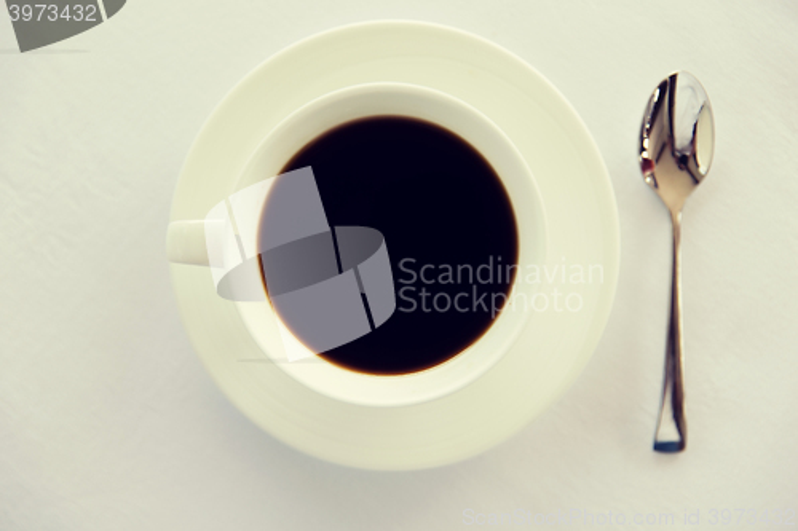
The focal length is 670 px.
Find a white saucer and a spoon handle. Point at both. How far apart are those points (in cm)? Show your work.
White saucer: at (564, 216), depth ≈ 22.5 cm
Spoon handle: at (674, 359), depth ≈ 24.8 cm
Gap across the image ≈ 6.9 cm
Depth gap = 24.8 − 22.5 = 2.3 cm
Distance = √(gap across the image² + depth gap²) = √(6.9² + 2.3²) = 7.3 cm
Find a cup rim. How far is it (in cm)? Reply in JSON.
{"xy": [493, 327], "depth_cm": 21.7}
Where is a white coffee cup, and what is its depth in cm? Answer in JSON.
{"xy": [361, 109], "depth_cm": 21.0}
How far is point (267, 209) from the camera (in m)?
0.216
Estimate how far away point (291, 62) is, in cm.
22.1
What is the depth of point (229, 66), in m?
0.257
